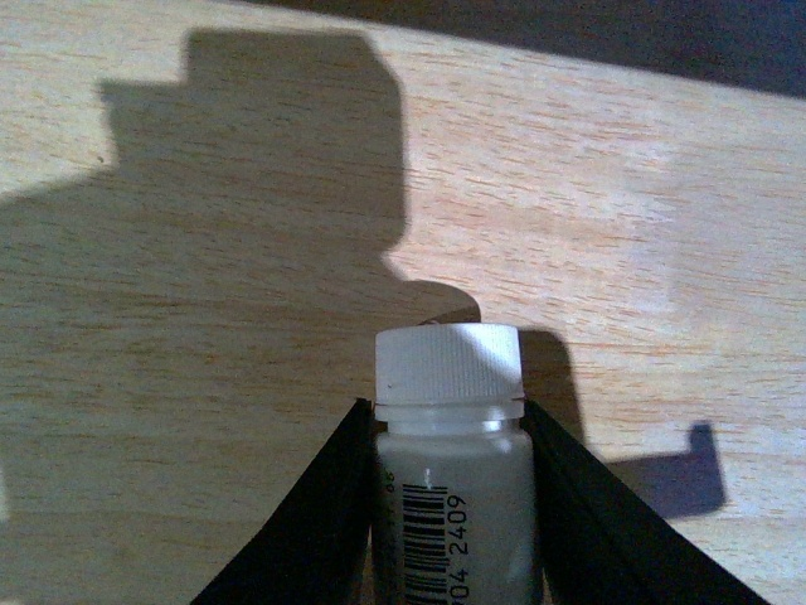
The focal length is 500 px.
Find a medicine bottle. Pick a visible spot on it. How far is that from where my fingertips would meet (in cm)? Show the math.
Where the fingertips would meet: at (442, 421), depth: about 10.0 cm
Medicine bottle: at (455, 513), depth: about 7.9 cm
Ahead = object depth - fingertip depth = 7.9 - 10.0 = -2.1 cm
Right of the fingertips: about 0.0 cm
Down from the fingertips: about 1.0 cm
Total distance = sqrt(ahead^2 + right^2 + down^2) = sqrt((-2.1)^2 + 0.0^2 + 1.0^2) = 2.3 cm
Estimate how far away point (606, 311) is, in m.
0.115
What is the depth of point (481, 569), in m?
0.078
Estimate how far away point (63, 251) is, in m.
0.101
